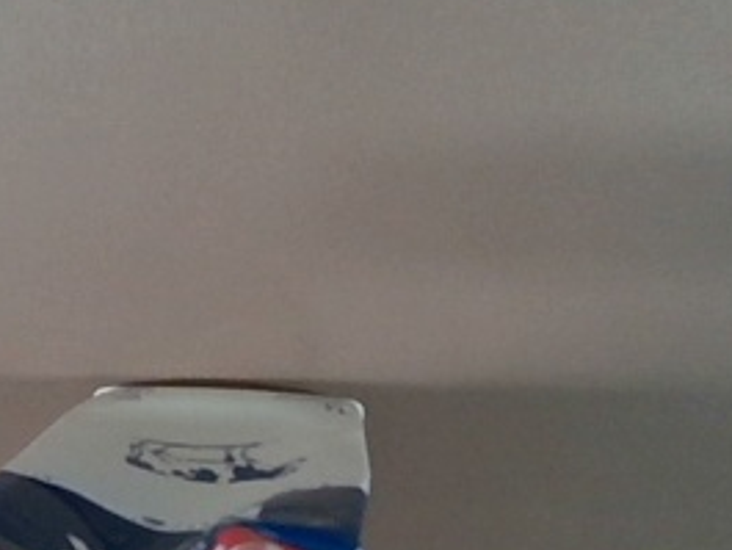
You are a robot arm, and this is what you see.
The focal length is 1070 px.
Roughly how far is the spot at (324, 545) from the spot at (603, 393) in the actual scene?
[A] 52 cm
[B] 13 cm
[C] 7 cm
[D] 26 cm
[B] 13 cm

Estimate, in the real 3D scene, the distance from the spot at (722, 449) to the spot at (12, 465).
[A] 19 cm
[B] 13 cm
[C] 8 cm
[A] 19 cm

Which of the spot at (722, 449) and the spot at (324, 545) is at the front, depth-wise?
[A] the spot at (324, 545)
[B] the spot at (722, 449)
[A] the spot at (324, 545)

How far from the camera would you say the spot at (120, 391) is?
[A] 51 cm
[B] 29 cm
[B] 29 cm

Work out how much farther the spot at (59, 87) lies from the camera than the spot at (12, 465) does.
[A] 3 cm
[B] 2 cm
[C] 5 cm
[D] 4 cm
[C] 5 cm

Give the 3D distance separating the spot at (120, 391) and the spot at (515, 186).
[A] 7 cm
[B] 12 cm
[B] 12 cm

